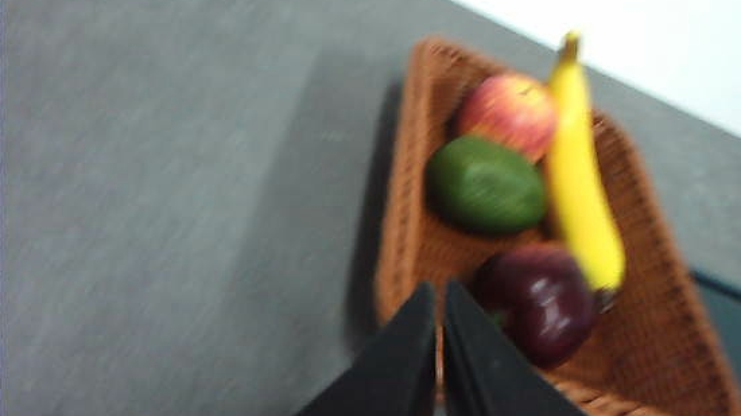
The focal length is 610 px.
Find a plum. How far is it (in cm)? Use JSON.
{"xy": [540, 300], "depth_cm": 29.5}
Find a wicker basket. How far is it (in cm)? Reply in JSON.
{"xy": [672, 396], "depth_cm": 32.2}
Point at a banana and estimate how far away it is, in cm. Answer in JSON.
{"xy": [581, 172], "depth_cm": 42.9}
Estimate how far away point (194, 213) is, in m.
0.317
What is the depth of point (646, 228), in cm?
41.2
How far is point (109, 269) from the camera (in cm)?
27.1
